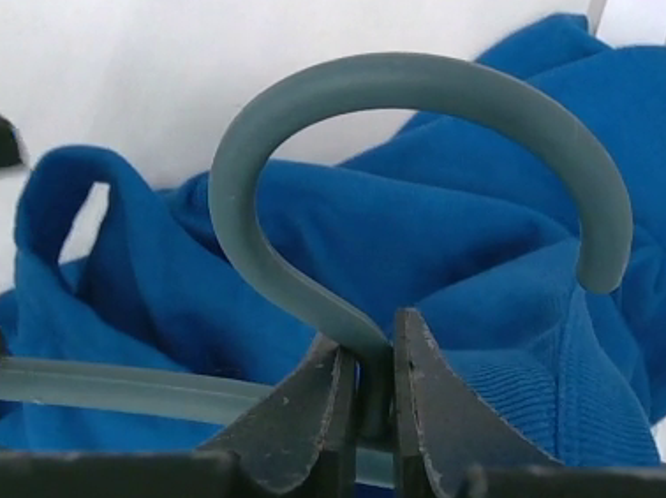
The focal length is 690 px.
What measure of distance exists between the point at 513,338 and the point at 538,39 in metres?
0.152

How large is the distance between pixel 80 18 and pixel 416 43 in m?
0.169

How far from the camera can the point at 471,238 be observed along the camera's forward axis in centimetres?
25.4

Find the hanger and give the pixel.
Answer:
(414,88)

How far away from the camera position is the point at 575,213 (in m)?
0.262

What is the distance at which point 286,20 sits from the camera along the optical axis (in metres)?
0.329

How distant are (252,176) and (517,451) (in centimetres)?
5.1

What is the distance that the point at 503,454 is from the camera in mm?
76

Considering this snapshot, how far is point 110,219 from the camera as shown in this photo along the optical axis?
0.288 meters

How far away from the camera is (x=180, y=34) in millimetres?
339

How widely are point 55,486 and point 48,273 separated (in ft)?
0.816

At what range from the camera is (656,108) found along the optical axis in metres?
0.262

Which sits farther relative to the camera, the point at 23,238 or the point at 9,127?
the point at 23,238

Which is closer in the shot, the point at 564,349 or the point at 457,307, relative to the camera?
the point at 564,349

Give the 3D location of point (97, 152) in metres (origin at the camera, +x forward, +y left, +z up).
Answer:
(0.265, 0.087, 0.036)

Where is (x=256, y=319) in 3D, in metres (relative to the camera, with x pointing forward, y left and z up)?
(0.274, 0.029, -0.027)

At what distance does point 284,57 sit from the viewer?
1.073 feet
